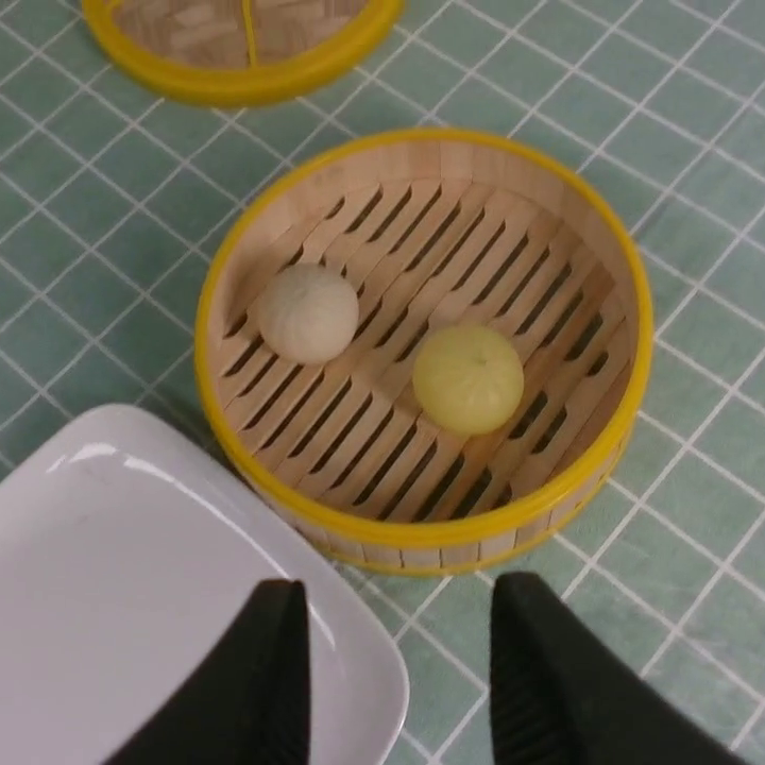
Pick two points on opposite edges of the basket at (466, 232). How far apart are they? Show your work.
Physical size ≈ 23.1 cm
Opposite edges: (276, 510), (579, 177)
Apparent size = √((579 - 276)² + (510 - 177)²) = 450 px
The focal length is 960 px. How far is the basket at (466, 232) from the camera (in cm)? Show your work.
Distance from the camera = focal length × physical size / apparent size = 960 × 23.1 / 450 = 49.3 cm
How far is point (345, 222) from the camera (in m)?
0.55
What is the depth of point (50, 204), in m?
0.61
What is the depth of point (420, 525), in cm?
42.9
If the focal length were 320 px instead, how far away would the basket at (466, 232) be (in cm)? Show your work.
Distance from the camera = focal length × physical size / apparent size = 320 × 23.1 / 450 = 16.4 cm
